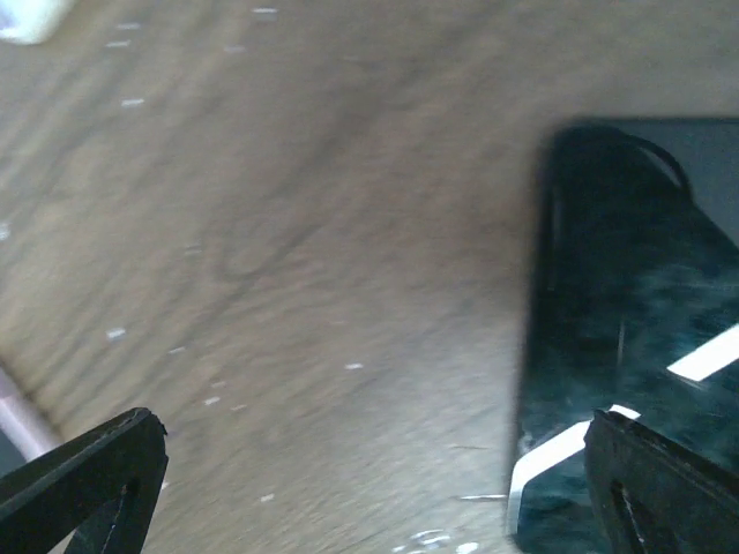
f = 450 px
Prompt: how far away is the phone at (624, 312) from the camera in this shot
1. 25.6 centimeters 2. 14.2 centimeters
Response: 2

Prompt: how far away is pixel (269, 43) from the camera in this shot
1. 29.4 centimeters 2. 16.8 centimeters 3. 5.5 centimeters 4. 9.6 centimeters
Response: 2

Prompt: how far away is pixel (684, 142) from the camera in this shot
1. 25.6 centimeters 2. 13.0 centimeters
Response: 2

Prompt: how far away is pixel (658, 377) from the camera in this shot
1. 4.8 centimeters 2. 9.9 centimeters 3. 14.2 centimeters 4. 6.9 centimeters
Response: 3

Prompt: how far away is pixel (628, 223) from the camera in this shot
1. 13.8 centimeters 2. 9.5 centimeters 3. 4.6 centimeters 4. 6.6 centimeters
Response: 1

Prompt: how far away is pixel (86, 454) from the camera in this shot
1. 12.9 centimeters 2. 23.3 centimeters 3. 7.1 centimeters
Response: 3

